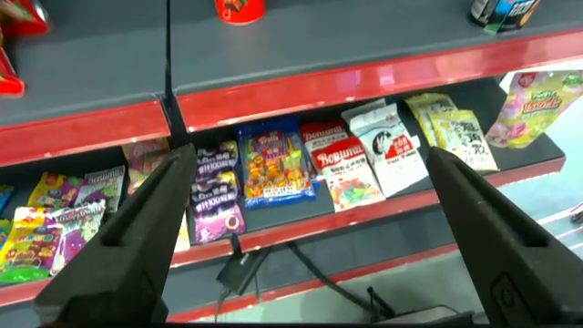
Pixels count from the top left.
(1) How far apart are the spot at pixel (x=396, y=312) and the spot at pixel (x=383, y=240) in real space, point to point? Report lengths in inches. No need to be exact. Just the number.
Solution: 10
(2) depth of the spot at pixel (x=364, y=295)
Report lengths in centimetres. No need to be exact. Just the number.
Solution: 107
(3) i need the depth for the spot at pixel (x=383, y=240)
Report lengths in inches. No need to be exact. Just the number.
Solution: 42
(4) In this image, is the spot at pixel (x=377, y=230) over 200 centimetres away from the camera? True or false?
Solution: false
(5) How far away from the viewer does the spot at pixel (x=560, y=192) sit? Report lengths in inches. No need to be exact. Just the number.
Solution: 49
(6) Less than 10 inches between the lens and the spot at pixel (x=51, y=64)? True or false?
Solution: false
